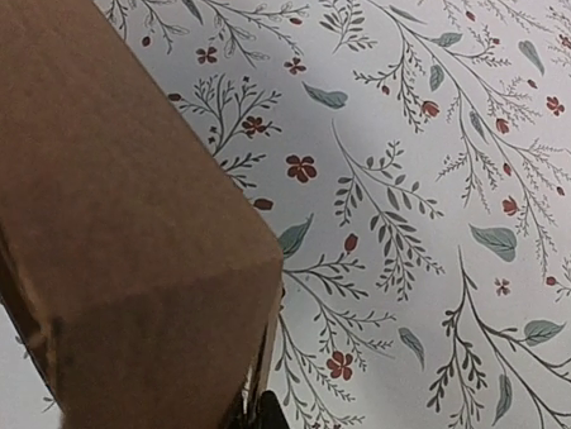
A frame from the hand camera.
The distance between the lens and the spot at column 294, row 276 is 0.21 m.
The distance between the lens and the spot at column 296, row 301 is 0.21 m.
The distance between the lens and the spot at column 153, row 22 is 0.25 m.
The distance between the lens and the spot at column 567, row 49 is 0.29 m.
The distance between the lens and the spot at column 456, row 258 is 0.22 m.
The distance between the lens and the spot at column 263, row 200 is 0.22 m.
